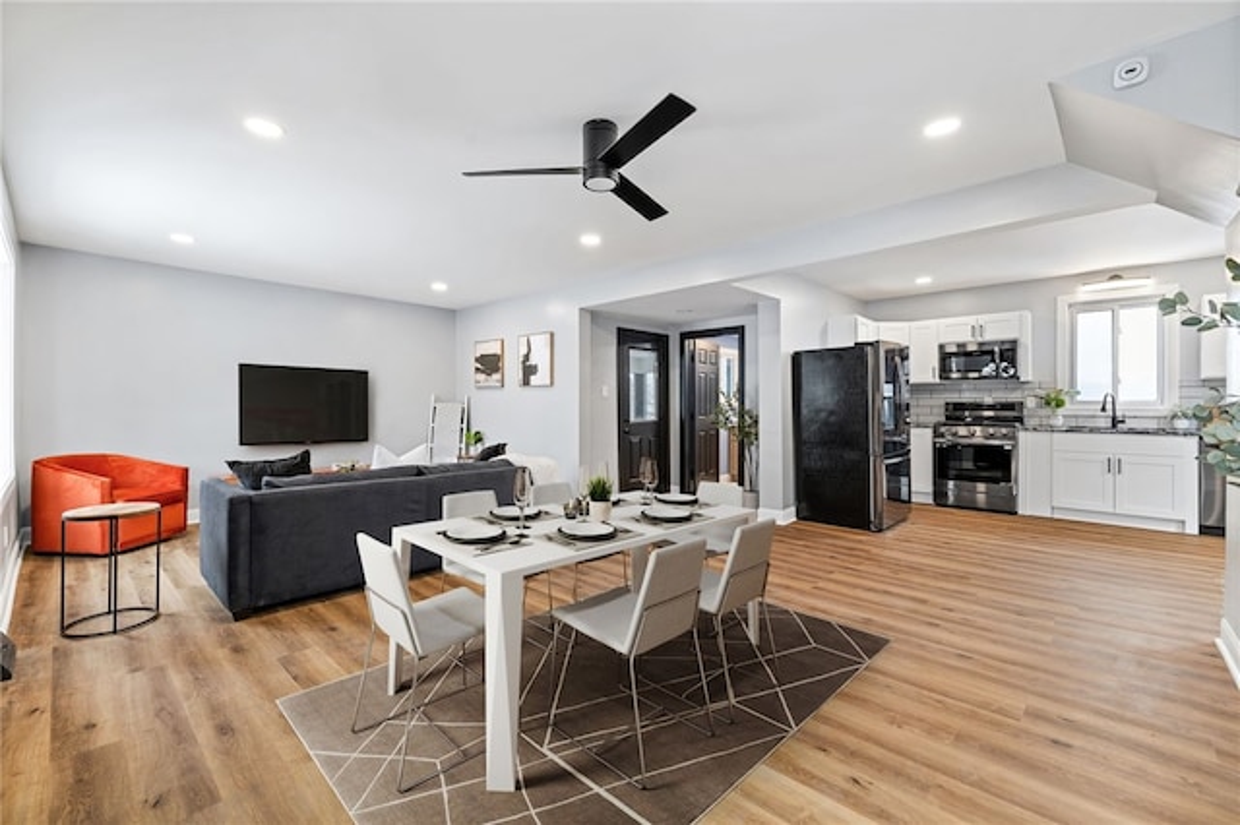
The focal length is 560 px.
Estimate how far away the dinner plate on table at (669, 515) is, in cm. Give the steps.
Opposite edges: (641, 513), (692, 516)
True size ~ 23.3 cm
Apparent size = sqrt((692 - 641)**2 + (516 - 513)**2) = 51 px
Depth = focal length * true size / apparent size = 560 * 23.3 / 51 = 255.8 cm
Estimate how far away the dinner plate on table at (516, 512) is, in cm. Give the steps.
Opposite edges: (490, 512), (541, 513)
True size ~ 24.1 cm
Apparent size = sqrt((541 - 490)**2 + (513 - 512)**2) = 51 px
Depth = focal length * true size / apparent size = 560 * 24.1 / 51 = 264.6 cm
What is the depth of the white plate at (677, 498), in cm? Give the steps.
Opposite edges: (655, 498), (698, 498)
True size ~ 22.5 cm
Apparent size = 698 - 655 = 43 px
Depth = focal length * true size / apparent size = 560 * 22.5 / 43 = 293.0 cm
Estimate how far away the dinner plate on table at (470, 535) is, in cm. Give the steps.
Opposite edges: (443, 536), (507, 533)
True size ~ 24.9 cm
Apparent size = sqrt((507 - 443)**2 + (536 - 533)**2) = 64 px
Depth = focal length * true size / apparent size = 560 * 24.9 / 64 = 217.9 cm
